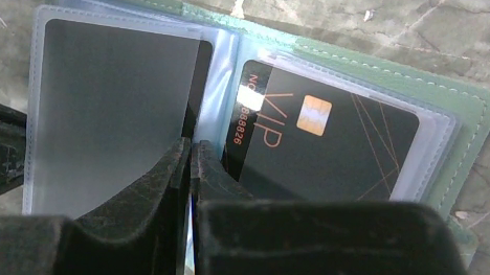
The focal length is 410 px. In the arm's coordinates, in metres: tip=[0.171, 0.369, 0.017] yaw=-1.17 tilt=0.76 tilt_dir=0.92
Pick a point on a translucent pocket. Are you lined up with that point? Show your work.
Translucent pocket: pixel (111, 112)
Where the gripper would land, going straight down: (207, 138)
Error right in the image: about -0.023 m
Error up in the image: about 0.015 m
Image right, in the arm's axes = (cos(yaw), sin(yaw)) = (cos(-1.17), sin(-1.17)) = (0.390, -0.921)
Image up, in the arm's axes = (-sin(yaw), cos(yaw)) = (0.921, 0.390)
Move = error right * image right + error up * image up = -0.023 * (0.390, -0.921) + 0.015 * (0.921, 0.390) = (0.005, 0.027) m
Goal = tip + move = (0.171, 0.369) + (0.005, 0.027) = (0.176, 0.396) m
Length of the move = sqrt(0.005^2 + 0.027^2) = 0.027 m
Lined up (within 0.02 m)? 0.027 >= 0.02, so no
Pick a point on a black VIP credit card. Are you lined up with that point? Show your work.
Black VIP credit card: pixel (336, 149)
Where the gripper would land, going straight down: (207, 138)
Error right in the image: about 0.048 m
Error up in the image: about 0.008 m, ignoring height (the point only appears below the landing spot because of the viewpoint)
Image right, in the arm's axes = (cos(yaw), sin(yaw)) = (cos(-1.17), sin(-1.17)) = (0.390, -0.921)
Image up, in the arm's axes = (-sin(yaw), cos(yaw)) = (0.921, 0.390)
Move = error right * image right + error up * image up = 0.048 * (0.390, -0.921) + 0.008 * (0.921, 0.390) = (0.026, -0.041) m
Goal = tip + move = (0.171, 0.369) + (0.026, -0.041) = (0.197, 0.328) m
Length of the move = sqrt(0.026^2 + (-0.041)^2) = 0.049 m
Lined up (within 0.02 m)? 0.049 >= 0.02, so no
